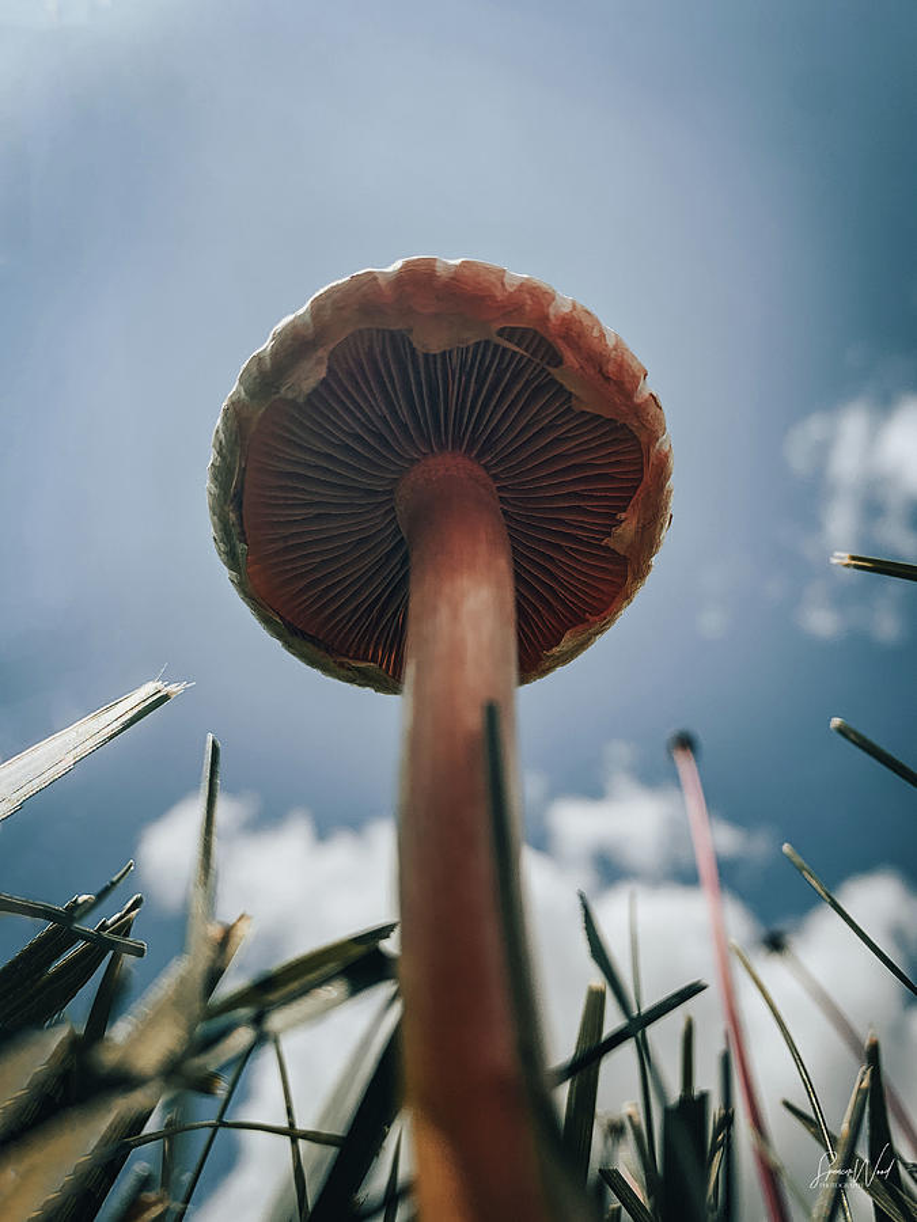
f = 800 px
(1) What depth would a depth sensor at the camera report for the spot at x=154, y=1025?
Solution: about 0.047 meters
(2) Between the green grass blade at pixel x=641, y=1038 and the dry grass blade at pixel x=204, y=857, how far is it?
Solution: about 0.037 meters
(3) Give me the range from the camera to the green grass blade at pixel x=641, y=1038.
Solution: about 0.064 meters
